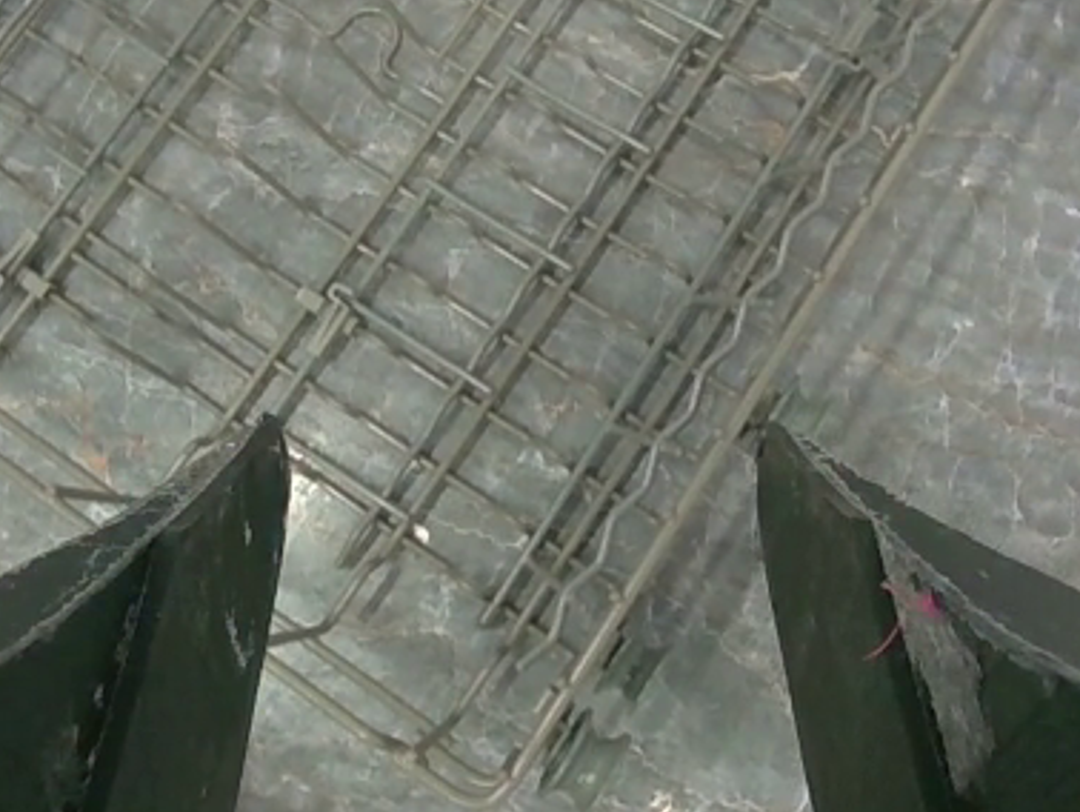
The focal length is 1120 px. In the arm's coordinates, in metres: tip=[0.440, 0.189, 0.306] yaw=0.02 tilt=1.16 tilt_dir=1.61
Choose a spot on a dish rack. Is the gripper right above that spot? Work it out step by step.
Dish rack: pixel (295, 32)
Going straight down, the gripper lands at: (571, 570)
Gap right in the image ≈ -0.115 m
Gap up in the image ≈ 0.229 m
Image right, in the arm's axes = (cos(yaw), sin(yaw)) = (cos(0.02), sin(0.02)) = (1.000, 0.020)
Image up, in the arm's axes = (-sin(yaw), cos(yaw)) = (-0.020, 1.000)
Move = gap right × image right + gap up × image up = -0.115 × (1.000, 0.020) + 0.229 × (-0.020, 1.000) = (-0.120, 0.227) m
New position = tip + move = (0.440, 0.189) + (-0.120, 0.227) = (0.320, 0.416) m
Distance to move = √((-0.120)² + 0.227²) = 0.257 m
Lined up (within 0.02 m)? 0.257 ≥ 0.02, so no
